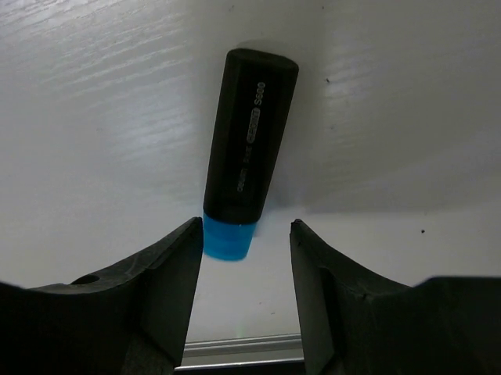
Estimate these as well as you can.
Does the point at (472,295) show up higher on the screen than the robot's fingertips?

No.

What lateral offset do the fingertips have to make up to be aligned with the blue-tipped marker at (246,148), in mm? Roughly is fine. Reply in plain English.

In the left-right direction, the blue-tipped marker at (246,148) is displaced from the claw by 2 millimetres to the right.

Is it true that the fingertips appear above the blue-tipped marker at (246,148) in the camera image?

No.

